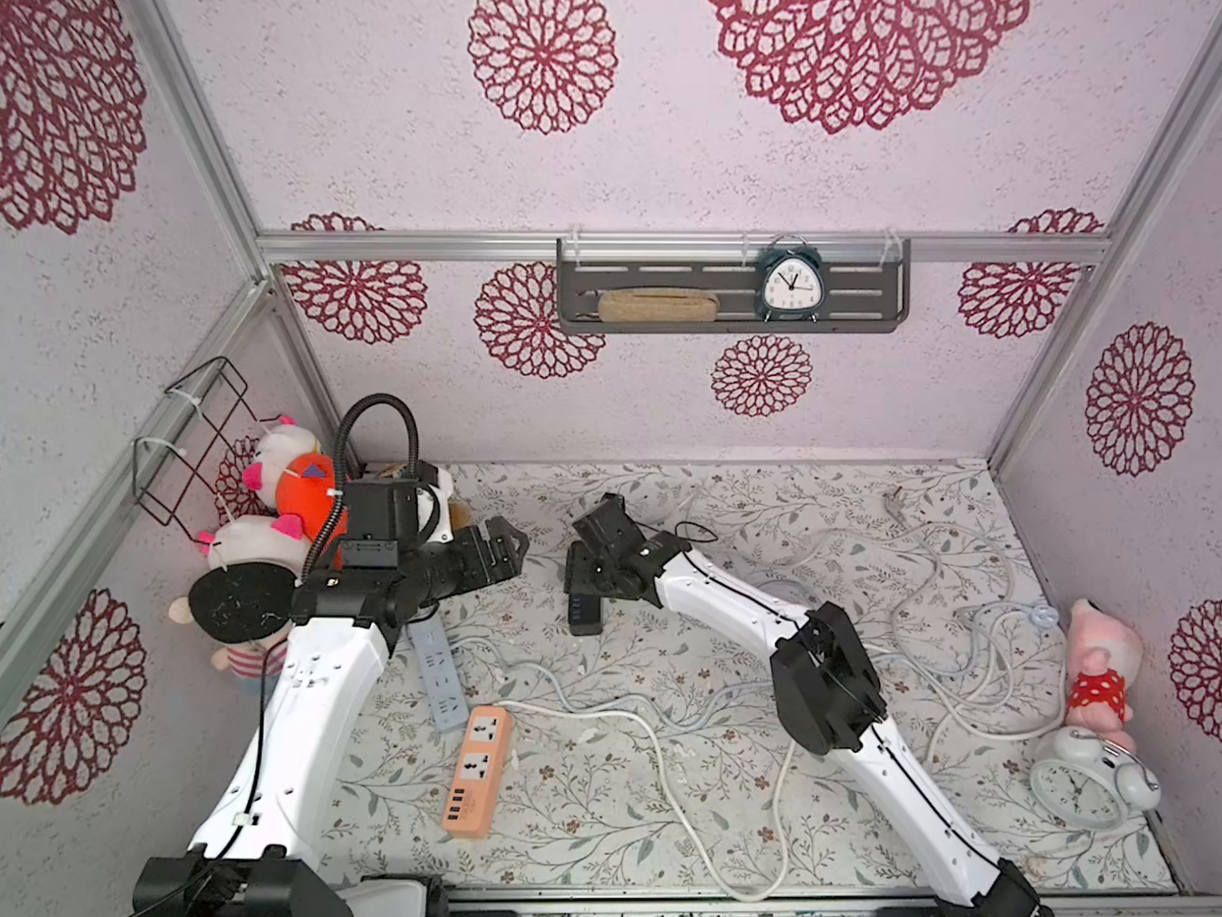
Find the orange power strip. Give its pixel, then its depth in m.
(471, 800), 0.830 m
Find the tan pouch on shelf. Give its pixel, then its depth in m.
(619, 305), 0.901 m
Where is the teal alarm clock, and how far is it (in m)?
(791, 283), 0.915 m
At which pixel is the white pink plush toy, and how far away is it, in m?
(284, 444), 0.971 m
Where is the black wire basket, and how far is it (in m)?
(206, 423), 0.812 m
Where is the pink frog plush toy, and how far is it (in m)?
(1104, 651), 0.888 m
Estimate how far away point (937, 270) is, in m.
1.003
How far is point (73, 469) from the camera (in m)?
0.673
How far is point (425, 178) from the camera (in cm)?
89.1
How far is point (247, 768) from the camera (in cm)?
44.2
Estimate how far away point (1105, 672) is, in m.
0.898
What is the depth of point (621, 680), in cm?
97.3
